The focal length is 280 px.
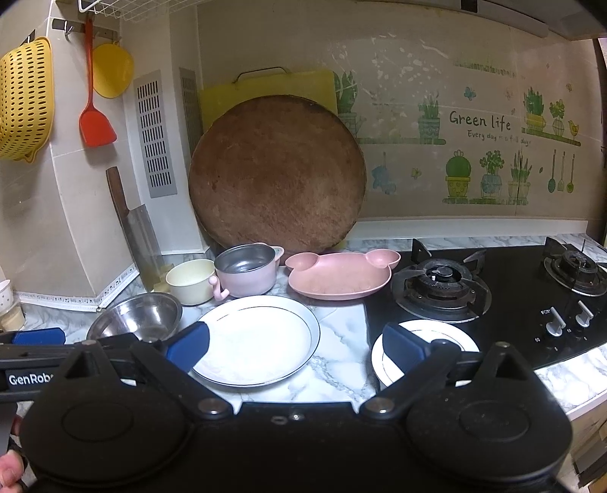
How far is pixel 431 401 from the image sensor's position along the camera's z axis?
0.177 ft

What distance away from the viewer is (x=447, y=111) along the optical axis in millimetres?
579

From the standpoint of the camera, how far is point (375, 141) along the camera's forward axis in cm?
64.4

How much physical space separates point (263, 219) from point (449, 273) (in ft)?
1.310

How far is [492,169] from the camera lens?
2.043 feet

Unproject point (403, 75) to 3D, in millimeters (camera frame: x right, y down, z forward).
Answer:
(258, -452, 556)

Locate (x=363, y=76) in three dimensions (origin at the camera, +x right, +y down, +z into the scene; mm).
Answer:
(157, -442, 572)

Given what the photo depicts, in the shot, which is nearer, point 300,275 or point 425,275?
point 425,275

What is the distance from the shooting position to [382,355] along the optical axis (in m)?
0.358

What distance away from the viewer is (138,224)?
1.891 feet

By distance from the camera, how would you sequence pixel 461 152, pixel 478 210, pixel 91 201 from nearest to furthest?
pixel 91 201, pixel 461 152, pixel 478 210

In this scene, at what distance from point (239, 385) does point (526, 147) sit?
0.912 m

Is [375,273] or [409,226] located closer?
[375,273]

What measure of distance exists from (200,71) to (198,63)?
0.98 inches

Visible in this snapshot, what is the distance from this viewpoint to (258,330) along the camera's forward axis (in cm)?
44.4

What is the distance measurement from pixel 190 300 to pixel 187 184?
25.3 cm

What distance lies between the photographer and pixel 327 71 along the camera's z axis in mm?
541

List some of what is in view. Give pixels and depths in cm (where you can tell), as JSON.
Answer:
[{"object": "pink bear-shaped plate", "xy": [338, 275], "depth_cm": 58.2}, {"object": "pink steel-lined bowl", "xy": [247, 269]}, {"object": "black gas stove", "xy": [493, 296], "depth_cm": 44.7}, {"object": "yellow colander", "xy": [23, 102]}, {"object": "small white plate", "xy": [448, 338]}, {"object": "steel bowl", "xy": [137, 315], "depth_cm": 48.0}]
